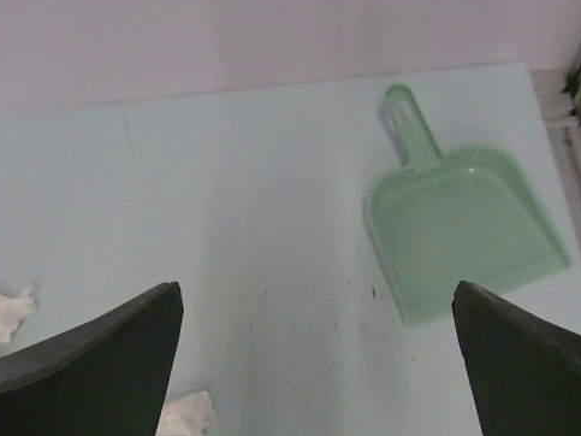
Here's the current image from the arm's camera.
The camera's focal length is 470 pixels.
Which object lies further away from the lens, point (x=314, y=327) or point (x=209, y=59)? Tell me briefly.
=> Point (x=209, y=59) is deeper.
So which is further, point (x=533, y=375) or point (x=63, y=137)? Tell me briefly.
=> The farther one is point (x=63, y=137).
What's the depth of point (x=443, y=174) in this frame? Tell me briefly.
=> Close to 0.419 metres.
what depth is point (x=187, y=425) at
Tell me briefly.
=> It's 0.360 metres away.
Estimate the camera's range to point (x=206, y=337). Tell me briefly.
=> 0.393 metres from the camera.
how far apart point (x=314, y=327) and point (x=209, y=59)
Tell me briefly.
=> Just about 0.280 metres.
